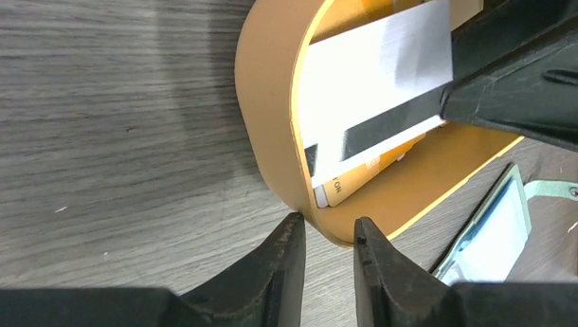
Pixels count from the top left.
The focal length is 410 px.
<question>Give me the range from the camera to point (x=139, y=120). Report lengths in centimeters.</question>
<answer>13.5cm</answer>
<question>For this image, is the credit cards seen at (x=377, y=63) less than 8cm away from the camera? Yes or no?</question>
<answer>no</answer>
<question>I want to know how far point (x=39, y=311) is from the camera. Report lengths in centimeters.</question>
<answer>3.5cm</answer>
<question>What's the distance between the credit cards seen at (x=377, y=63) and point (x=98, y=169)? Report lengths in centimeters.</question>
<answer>10.1cm</answer>
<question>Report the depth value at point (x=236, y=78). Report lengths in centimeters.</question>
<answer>13.4cm</answer>
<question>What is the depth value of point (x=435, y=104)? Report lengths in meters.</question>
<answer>0.170m</answer>
